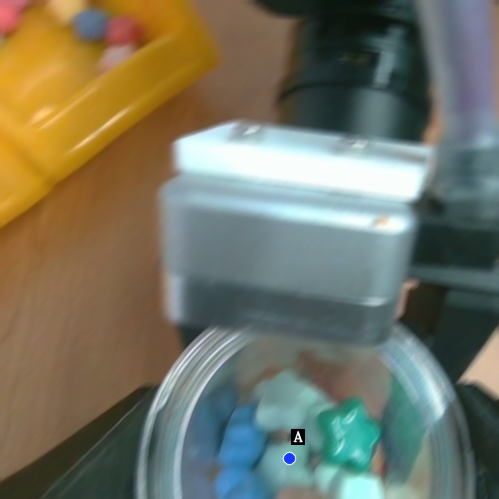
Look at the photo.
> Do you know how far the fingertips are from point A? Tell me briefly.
Point A is 6cm away.
